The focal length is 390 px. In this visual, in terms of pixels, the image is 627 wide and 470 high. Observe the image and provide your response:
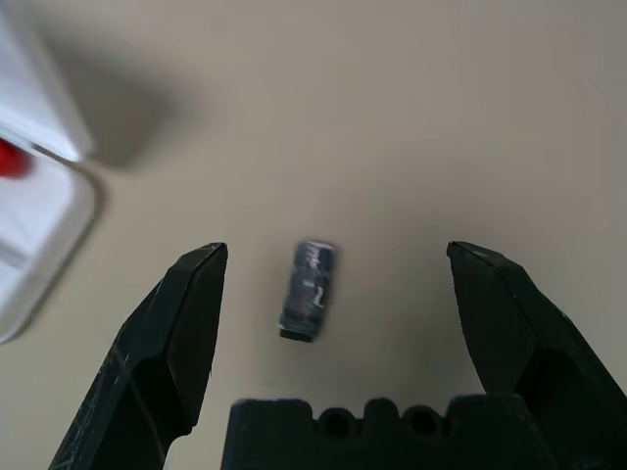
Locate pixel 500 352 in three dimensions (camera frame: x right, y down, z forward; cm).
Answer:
(4.5, 2.7, 8.9)

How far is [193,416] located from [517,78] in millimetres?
212

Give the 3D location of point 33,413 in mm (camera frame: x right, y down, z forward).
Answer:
(-116, 76, 162)

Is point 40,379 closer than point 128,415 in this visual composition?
No

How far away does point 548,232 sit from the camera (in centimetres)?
18.1

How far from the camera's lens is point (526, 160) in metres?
0.188

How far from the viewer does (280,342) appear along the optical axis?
0.556ft

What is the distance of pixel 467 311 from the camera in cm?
10.7

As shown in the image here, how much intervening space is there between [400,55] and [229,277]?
5.57 inches

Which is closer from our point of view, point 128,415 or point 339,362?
point 128,415

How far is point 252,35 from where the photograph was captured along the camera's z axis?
200 mm

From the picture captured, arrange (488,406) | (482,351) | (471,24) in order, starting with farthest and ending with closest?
(471,24) > (482,351) > (488,406)

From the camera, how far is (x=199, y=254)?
109 millimetres

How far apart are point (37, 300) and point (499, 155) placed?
0.740 feet

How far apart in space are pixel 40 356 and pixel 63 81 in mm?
133

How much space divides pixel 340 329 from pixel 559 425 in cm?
10.3

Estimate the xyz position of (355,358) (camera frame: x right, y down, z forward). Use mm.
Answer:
(21, 54, 168)

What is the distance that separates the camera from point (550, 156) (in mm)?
189

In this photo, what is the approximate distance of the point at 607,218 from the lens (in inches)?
7.21

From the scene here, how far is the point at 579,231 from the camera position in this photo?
0.596 ft

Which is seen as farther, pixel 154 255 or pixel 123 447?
pixel 154 255

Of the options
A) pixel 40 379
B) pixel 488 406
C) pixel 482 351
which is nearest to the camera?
pixel 488 406

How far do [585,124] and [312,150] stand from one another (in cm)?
13.9
